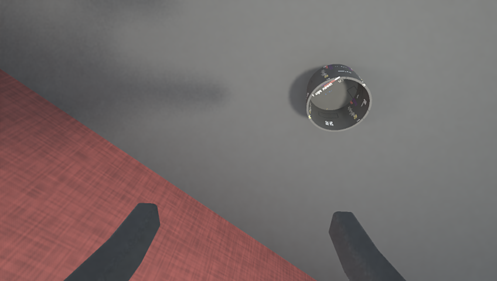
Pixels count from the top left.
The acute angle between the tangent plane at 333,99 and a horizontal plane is 0 degrees.
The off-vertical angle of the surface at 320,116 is 4 degrees.
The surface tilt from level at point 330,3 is 0 degrees.
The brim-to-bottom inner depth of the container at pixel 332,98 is 5 centimetres.
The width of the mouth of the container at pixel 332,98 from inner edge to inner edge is 7 centimetres.
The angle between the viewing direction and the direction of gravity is 38 degrees.
